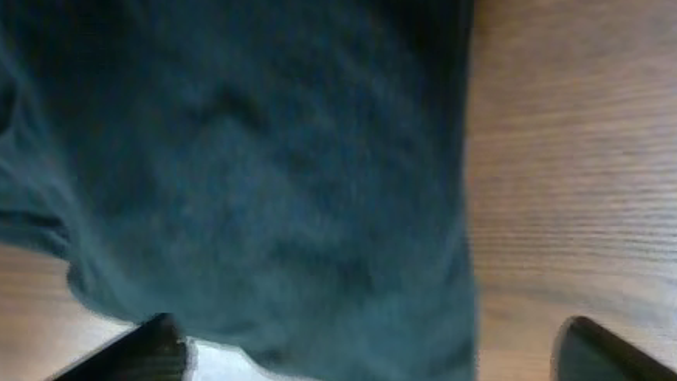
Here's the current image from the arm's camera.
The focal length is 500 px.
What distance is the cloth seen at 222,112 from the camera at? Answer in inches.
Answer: 6.2
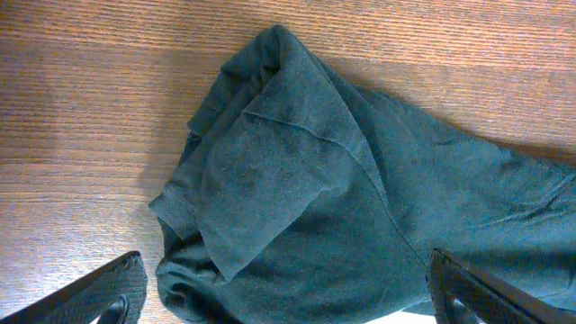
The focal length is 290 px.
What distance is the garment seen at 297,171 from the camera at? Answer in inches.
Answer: 7.1
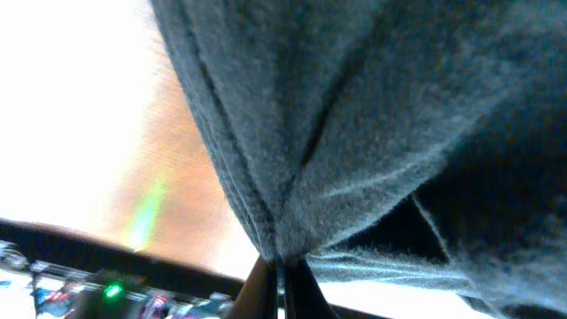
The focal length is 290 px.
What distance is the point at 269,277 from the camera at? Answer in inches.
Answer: 2.8
